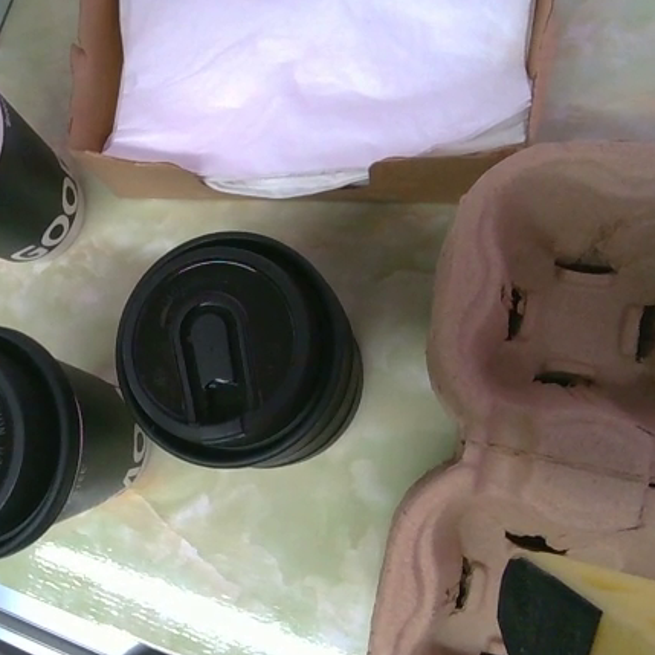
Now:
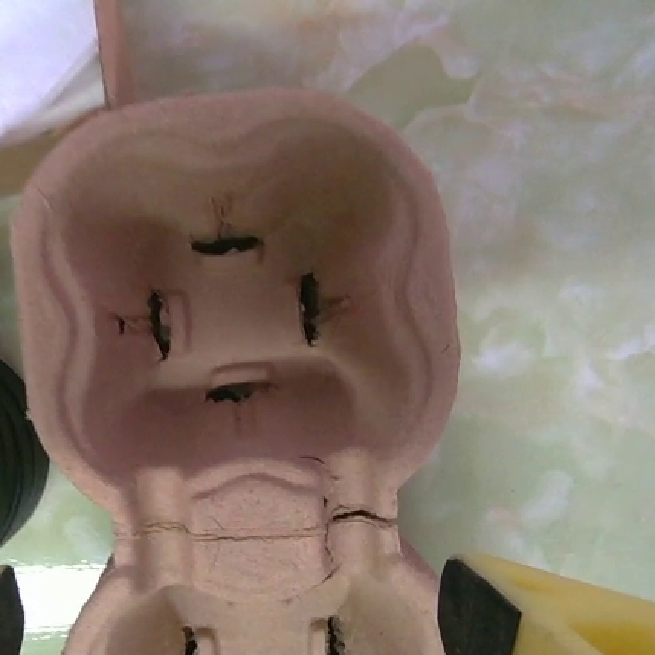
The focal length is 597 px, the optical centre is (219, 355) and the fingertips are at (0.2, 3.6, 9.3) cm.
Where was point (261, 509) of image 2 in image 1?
[599, 449]
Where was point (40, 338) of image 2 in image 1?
[461, 281]
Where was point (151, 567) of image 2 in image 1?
[485, 474]
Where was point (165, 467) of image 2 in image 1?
[518, 403]
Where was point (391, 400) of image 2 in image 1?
out of view
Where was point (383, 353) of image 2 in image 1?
out of view
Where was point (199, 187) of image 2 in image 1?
[599, 210]
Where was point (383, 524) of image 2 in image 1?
out of view
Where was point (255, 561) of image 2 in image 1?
[583, 488]
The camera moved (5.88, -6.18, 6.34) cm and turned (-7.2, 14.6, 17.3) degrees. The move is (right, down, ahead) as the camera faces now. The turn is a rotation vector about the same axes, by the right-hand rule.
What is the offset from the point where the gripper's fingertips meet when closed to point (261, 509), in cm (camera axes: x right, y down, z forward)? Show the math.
Same point in image 1: (599, 449)
Lens distortion: small
With the camera's turn undone = (599, 449) rotated by (7.2, -14.6, -17.3) degrees = (412, 285)
Shift in y = 285 - 509 = -224 px
Pixels from centre = 285 - 355 = -70 px
Depth = (focal length * move down - pixels from centre * move ahead) / shift = (597 * (-6.18) - (-70) * 6.34) / (-224) = (-3689.46 - (-443.8)) / (-224) = -3245.66 / (-224) = 14.5 cm
Right of the camera = (x - centre x) * depth / focal length = (261 - 219) * 14.5 / 597 = 1.0 cm
Down from the camera = (y - centre y) * depth / focal length = (509 - 355) * 14.5 / 597 = 3.7 cm
From the fingertips = (right, down, depth) - fingertips = (1.0, 3.7, 14.5) - (0.2, 3.6, 9.3) = (0.8, 0.1, 5.2) cm
Between the fingers? no
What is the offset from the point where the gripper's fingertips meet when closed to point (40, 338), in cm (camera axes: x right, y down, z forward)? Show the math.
Same point in image 1: (461, 281)
Lens distortion: small
With the camera's turn undone = (461, 281) rotated by (7.2, -14.6, -17.3) degrees = (261, 166)
Shift in x = 261 - 40 = 221 px
Pixels from centre = 261 - 219 = 42 px
Depth = (focal length * move right - pixels from centre * move ahead) / shift = (597 * 5.88 - 42 * 6.34) / 221 = (3510.36 - 266.28) / 221 = 3244.08 / 221 = 14.7 cm
Right of the camera = (x - centre x) * depth / focal length = (40 - 219) * 14.7 / 597 = -4.4 cm
Down from the camera = (y - centre y) * depth / focal length = (338 - 355) * 14.7 / 597 = -0.4 cm
From the fingertips = (right, down, depth) - fingertips = (-4.4, -0.4, 14.7) - (0.2, 3.6, 9.3) = (-4.6, -4.0, 5.4) cm
Between the fingers? no
